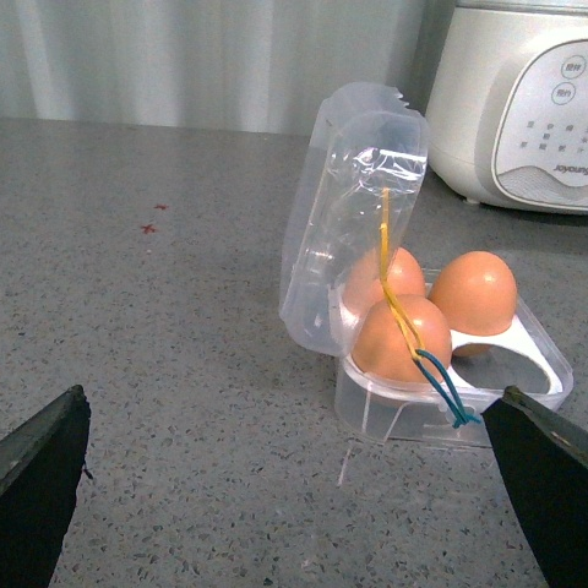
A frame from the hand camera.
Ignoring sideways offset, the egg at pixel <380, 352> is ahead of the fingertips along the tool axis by 9.2 cm.
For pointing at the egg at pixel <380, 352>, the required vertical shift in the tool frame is down.
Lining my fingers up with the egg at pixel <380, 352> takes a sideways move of 4.9 cm right.
